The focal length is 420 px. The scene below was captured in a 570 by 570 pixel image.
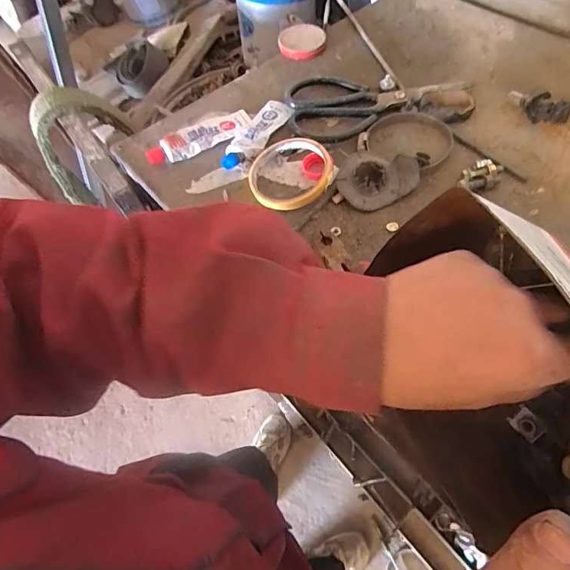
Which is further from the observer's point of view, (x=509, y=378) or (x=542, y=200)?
(x=542, y=200)

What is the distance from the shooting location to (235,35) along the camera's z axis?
1.025 m

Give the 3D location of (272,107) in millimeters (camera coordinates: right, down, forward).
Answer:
(-12, -215, 511)

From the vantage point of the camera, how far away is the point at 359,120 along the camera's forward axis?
0.468m

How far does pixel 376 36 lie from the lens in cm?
55.6

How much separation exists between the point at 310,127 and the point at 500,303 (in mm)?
364

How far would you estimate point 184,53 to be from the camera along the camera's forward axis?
989 millimetres

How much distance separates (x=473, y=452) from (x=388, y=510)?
99.0cm

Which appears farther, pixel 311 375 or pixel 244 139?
pixel 244 139

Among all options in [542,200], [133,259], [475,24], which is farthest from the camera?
[475,24]

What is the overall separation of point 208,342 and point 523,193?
345 mm

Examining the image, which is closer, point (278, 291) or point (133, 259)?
point (278, 291)

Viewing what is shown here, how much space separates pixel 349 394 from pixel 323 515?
1.205 metres

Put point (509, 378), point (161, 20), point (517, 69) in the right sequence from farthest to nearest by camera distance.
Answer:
point (161, 20)
point (517, 69)
point (509, 378)

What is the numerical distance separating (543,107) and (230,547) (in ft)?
1.665

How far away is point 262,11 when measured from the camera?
32.02 inches

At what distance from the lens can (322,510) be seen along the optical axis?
1.245 m

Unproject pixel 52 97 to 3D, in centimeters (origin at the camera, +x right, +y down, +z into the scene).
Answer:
(-31.3, -25.8, 62.0)

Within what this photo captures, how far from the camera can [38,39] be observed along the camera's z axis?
1.255 meters

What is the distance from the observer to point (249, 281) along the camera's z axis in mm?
204

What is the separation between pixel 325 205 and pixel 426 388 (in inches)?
10.38

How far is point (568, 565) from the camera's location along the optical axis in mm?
147

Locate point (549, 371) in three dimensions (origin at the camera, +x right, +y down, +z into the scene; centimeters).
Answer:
(11.5, 3.7, 17.1)
